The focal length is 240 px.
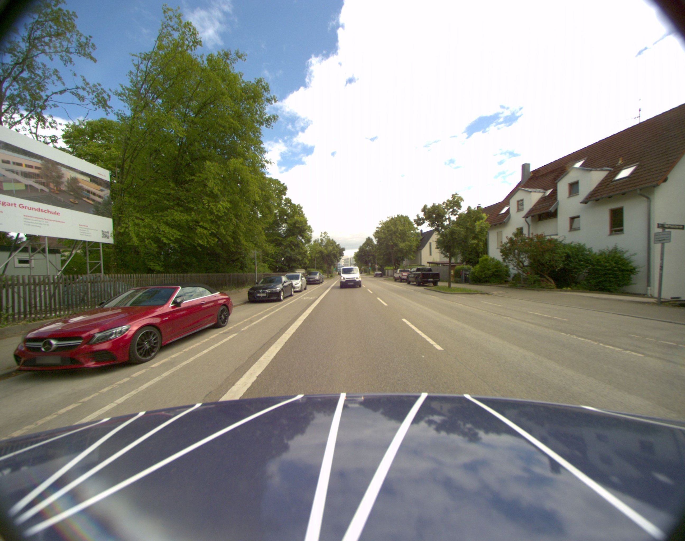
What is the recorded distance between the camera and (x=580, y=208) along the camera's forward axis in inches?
650

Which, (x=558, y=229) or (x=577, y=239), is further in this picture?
(x=558, y=229)

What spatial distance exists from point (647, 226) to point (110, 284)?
25.6 m

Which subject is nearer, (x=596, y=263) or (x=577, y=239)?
(x=596, y=263)

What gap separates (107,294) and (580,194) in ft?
86.8

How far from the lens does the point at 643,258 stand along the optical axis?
1347 centimetres

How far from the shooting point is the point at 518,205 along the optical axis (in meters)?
21.5

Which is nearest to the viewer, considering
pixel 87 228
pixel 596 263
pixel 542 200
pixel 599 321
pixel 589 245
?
pixel 599 321

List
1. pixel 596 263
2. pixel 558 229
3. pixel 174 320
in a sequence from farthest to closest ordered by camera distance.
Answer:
pixel 558 229 → pixel 596 263 → pixel 174 320

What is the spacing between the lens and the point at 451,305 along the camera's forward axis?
36.2 feet

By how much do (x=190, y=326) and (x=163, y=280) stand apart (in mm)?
6958

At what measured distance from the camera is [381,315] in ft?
29.1

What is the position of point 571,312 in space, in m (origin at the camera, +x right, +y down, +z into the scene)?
(8.66, 1.49, 9.14)

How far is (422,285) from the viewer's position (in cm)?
2579

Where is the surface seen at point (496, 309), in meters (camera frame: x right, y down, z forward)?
(6.26, 1.51, 9.85)

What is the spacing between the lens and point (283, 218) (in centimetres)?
3757

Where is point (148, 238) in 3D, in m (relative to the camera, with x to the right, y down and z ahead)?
(-9.80, -1.72, 12.04)

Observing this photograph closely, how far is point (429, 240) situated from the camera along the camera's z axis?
56022 millimetres

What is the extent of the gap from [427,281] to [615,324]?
52.5ft

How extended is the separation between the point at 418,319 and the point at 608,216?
53.8ft

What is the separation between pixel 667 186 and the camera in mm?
13082

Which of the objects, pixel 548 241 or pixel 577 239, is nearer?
pixel 548 241

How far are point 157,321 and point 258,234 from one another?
13647mm
